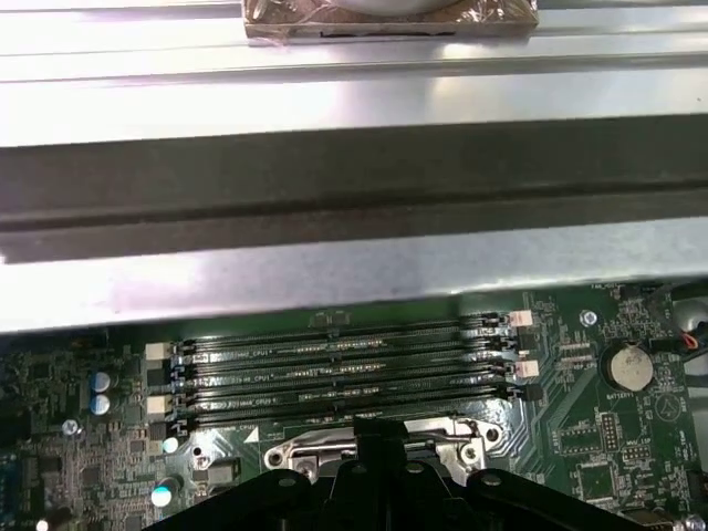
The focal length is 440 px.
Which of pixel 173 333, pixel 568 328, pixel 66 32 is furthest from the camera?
pixel 66 32

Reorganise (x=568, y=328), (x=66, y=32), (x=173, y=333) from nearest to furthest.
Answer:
1. (x=173, y=333)
2. (x=568, y=328)
3. (x=66, y=32)

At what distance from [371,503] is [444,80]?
0.215 m

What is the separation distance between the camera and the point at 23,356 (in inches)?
7.25

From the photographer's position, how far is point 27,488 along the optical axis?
17.7 cm

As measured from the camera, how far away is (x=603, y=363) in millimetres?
199

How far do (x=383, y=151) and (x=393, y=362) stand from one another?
0.511 ft

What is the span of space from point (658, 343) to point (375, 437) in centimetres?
15.0

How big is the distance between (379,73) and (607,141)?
0.210 meters

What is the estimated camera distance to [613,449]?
196 mm

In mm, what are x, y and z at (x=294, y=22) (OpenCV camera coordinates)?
(-30, -130, 227)

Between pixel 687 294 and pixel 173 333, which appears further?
pixel 687 294

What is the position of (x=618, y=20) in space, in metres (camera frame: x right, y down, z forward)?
(0.153, -0.144, 0.248)

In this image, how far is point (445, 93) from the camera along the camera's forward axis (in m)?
0.235

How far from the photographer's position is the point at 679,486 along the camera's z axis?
19.7 centimetres

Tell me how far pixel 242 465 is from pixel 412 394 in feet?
0.256

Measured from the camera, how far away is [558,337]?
0.201 metres

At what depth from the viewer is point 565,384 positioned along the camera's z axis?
0.652 ft

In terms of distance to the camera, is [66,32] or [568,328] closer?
[568,328]

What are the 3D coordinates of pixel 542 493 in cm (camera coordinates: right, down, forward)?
(4.3, 5.0, 9.8)

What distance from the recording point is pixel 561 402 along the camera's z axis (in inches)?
7.78

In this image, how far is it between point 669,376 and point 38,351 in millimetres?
284

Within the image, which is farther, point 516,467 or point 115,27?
point 115,27
